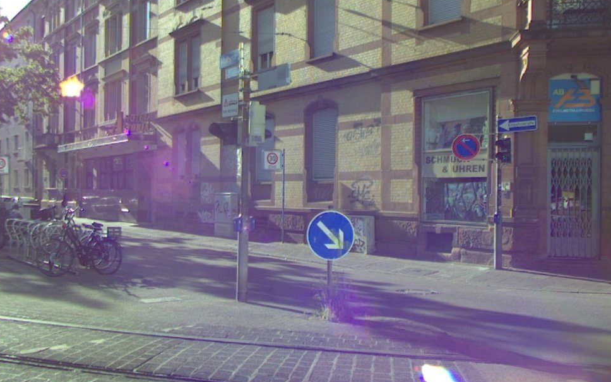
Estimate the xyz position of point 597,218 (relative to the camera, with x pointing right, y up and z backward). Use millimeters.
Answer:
(6225, -572, -14822)

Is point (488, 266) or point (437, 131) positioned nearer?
point (488, 266)

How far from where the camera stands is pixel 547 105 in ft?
48.2

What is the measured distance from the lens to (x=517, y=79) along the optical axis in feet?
48.4

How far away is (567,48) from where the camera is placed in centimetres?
1460

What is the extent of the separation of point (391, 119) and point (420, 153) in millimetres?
1298

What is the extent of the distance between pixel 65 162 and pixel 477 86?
30.7 metres

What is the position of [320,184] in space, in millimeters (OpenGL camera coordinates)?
(404, 203, -19947)

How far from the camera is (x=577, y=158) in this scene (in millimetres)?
14793

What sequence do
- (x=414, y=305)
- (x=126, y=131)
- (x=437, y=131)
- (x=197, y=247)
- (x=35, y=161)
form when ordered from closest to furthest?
(x=414, y=305), (x=437, y=131), (x=197, y=247), (x=126, y=131), (x=35, y=161)

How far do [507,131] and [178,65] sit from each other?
16.5m

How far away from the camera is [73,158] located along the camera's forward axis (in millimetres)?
38523

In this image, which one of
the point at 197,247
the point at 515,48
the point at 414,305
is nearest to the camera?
the point at 414,305

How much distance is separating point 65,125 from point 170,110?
1508 cm

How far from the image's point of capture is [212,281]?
40.5 ft

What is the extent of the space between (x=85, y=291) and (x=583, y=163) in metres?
12.7

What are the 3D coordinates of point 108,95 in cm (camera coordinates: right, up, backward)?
(-1077, 506, -3306)

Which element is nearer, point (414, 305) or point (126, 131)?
point (414, 305)

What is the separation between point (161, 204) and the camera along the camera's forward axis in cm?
2804

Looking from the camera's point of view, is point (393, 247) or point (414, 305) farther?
point (393, 247)

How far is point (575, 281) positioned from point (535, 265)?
1589mm

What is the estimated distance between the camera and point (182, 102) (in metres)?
26.6

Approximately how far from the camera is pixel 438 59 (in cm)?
1616
